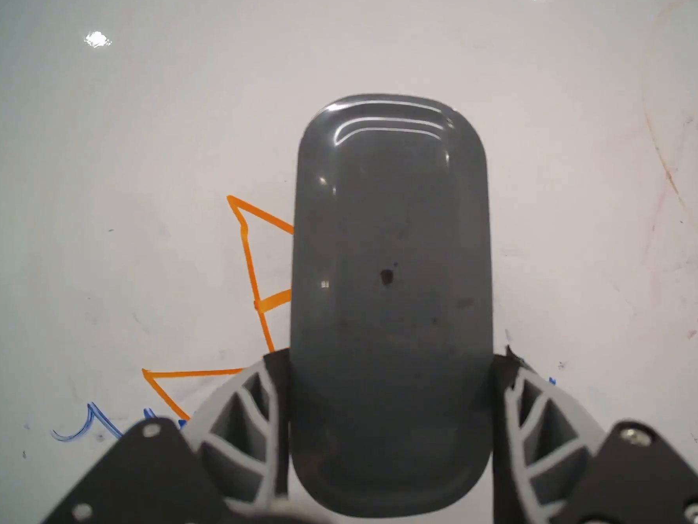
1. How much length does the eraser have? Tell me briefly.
Around 12.8 cm long.
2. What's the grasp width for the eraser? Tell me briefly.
I'd put it at 5.8 cm.
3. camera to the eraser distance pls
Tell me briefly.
Its depth is about 10.8 cm.
